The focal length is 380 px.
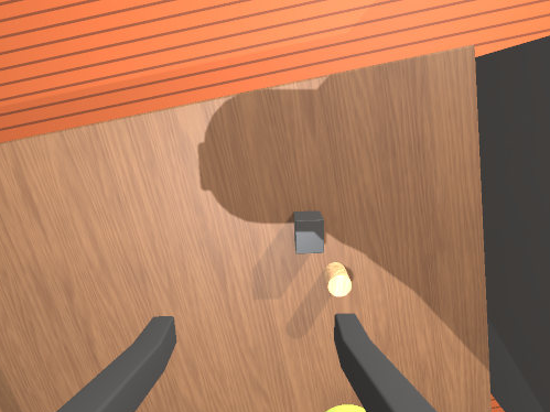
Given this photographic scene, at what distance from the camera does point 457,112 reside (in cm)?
44.3

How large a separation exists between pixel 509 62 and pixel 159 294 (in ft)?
2.835

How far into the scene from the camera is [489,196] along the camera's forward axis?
101.5 cm

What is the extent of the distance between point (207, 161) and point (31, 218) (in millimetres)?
232

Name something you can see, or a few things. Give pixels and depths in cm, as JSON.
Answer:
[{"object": "cylinder", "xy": [337, 280], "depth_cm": 44.5}, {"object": "block", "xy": [309, 232], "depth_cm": 43.2}]

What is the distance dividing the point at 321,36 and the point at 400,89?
0.915 metres

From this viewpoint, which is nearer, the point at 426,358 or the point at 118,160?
the point at 118,160

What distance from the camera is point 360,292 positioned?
1.627ft

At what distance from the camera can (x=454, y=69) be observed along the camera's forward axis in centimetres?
43.3

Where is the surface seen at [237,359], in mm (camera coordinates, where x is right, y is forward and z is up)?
(-52, 521, -216)

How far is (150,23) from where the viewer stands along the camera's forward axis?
1.254 m

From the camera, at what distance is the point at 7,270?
1.617 ft

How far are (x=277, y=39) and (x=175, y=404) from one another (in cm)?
110.5

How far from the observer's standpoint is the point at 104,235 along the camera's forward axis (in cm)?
48.1

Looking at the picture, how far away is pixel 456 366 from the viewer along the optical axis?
0.521 m

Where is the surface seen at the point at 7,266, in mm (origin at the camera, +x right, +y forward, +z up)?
(-343, 491, -78)
